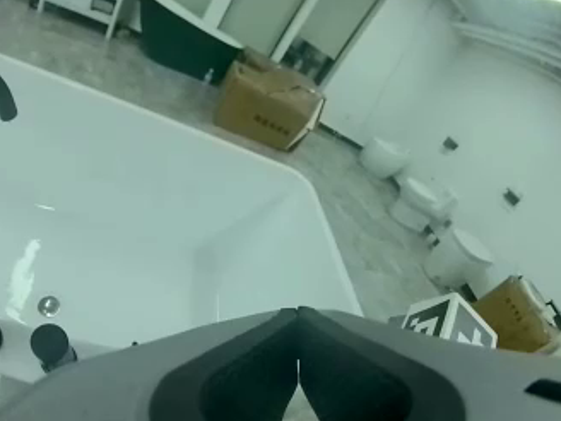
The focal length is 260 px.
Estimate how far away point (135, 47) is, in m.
2.504
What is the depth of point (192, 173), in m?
0.832
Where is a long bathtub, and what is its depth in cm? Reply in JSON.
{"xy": [106, 207], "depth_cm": 79.2}
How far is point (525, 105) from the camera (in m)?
2.425
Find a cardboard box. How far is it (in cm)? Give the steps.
Location: (267, 103)
Opposite edges: (225, 82), (313, 127)
Apparent span = sqrt((313 - 225)^2 + (127 - 82)^2) = 99 px
True span ≈ 85.2 cm
Depth = focal length * true span / apparent span = 260 * 85.2 / 99 = 223.8 cm
